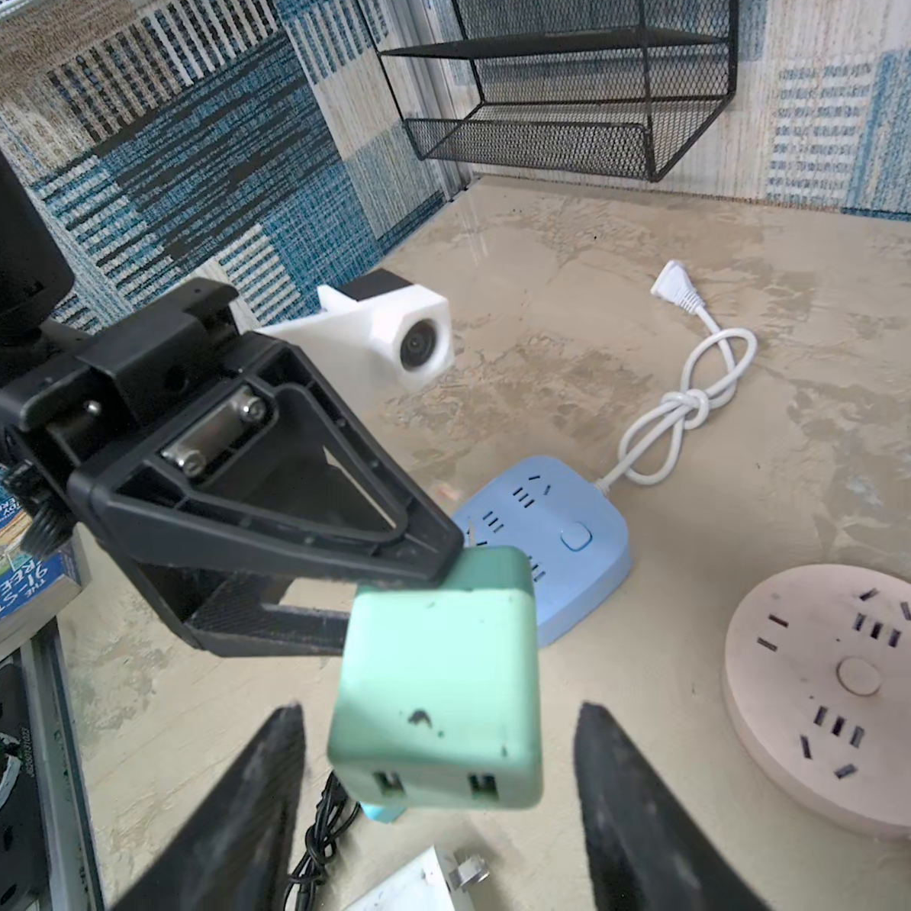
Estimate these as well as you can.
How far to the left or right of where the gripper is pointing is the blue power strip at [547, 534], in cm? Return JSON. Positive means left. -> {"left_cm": -6.3}
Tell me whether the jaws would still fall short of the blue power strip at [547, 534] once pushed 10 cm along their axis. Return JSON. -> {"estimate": true}
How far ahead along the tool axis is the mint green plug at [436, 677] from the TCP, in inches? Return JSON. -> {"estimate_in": 0.3}
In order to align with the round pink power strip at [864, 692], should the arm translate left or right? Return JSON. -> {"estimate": "right"}
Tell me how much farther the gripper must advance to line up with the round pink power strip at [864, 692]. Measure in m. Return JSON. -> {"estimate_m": 0.089}
